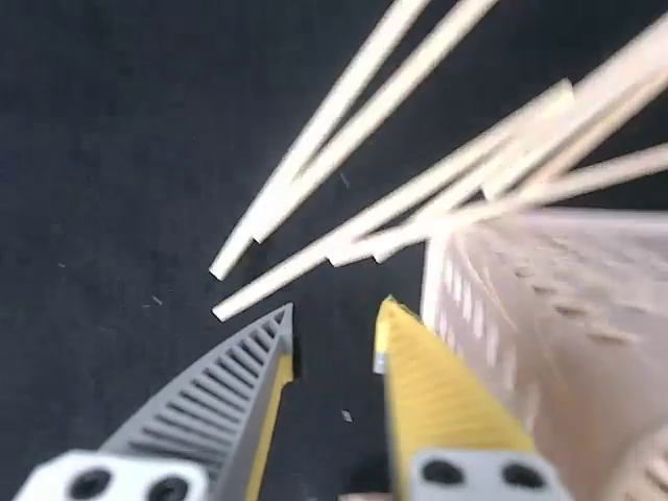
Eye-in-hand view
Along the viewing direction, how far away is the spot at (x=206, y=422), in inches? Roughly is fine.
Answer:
I'd estimate 3 in.
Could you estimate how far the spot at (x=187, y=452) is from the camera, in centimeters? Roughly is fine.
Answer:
Somewhere near 8 cm.
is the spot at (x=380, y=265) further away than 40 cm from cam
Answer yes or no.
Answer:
No.
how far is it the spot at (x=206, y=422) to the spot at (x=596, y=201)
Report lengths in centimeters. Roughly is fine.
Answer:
I'd say 21 cm.
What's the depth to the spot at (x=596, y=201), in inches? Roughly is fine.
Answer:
9 in or so.
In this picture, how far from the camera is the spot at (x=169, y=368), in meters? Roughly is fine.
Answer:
I'd estimate 0.25 m.
